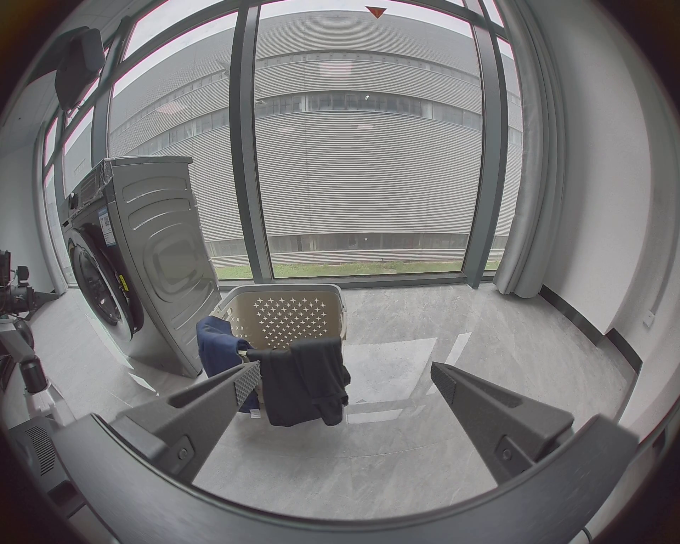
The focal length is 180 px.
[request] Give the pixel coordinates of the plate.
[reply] no plate in this image
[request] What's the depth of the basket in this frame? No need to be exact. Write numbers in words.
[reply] six hundred thirty-four millimetres
